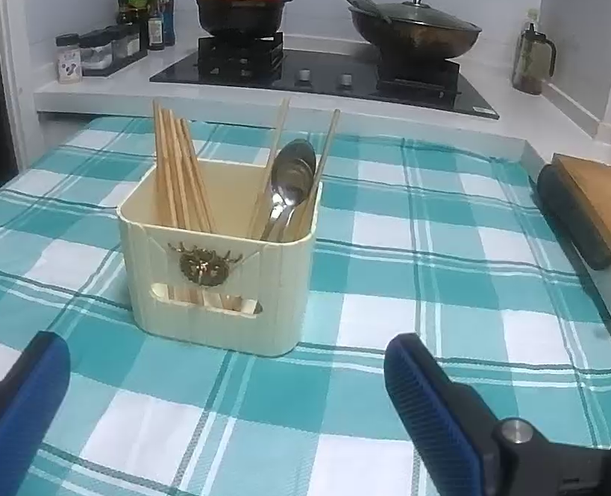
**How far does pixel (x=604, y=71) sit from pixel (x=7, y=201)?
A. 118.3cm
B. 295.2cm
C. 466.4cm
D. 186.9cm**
A

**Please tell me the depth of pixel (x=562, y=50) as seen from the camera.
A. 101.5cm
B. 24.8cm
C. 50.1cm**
A

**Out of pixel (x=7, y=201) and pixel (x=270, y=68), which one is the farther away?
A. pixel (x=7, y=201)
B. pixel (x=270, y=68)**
B

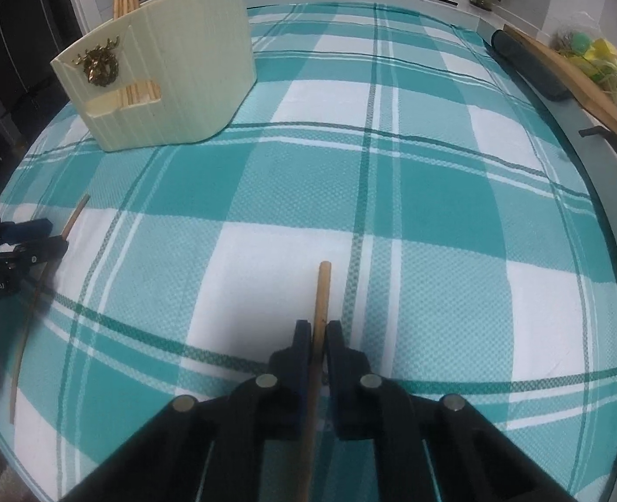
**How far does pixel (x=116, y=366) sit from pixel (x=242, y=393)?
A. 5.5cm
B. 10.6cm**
B

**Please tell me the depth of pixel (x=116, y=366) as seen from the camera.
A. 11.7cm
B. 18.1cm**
A

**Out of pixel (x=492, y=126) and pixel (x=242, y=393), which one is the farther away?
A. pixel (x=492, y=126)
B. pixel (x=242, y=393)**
A

